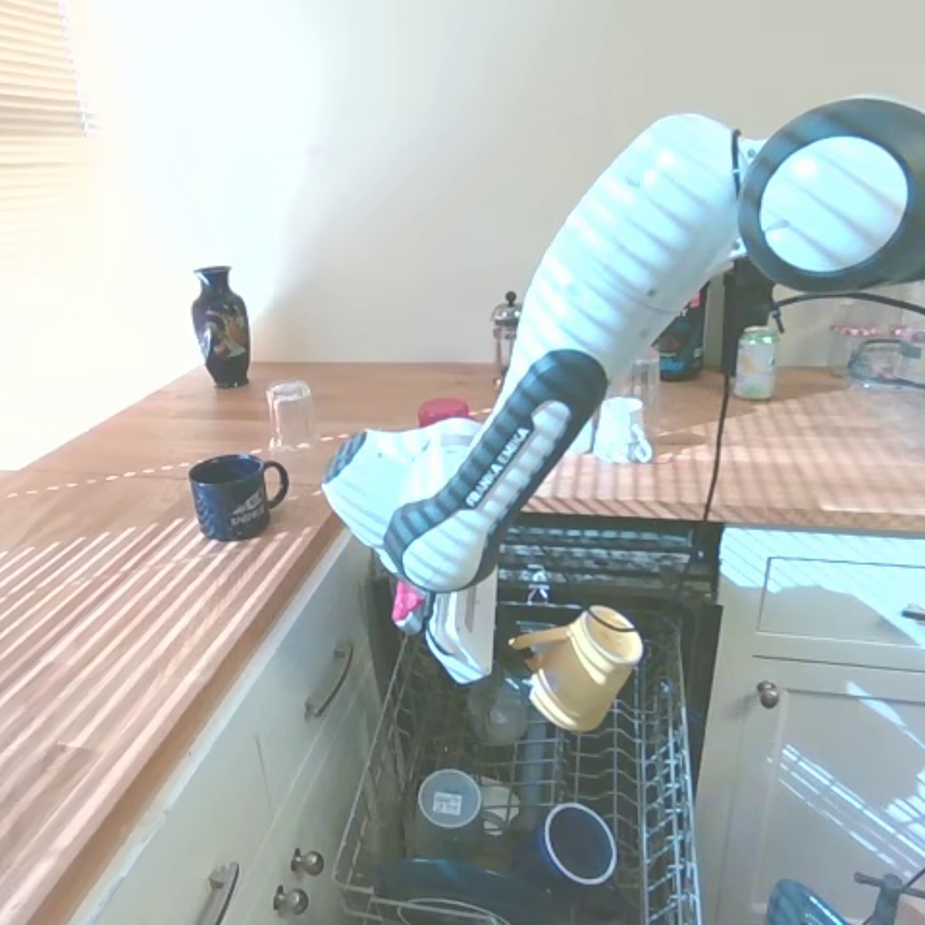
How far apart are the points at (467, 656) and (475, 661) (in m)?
0.01
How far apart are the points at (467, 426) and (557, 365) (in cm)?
18.5
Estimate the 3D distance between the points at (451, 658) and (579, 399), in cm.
32.4
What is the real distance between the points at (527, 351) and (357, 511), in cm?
25.1
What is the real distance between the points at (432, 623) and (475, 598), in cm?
8.1
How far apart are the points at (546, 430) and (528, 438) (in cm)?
1.4
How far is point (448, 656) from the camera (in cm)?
77.2
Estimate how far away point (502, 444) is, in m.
0.60
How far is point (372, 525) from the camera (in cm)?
75.6
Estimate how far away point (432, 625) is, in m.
0.77
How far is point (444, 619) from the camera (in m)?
0.77
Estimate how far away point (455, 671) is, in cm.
78.1
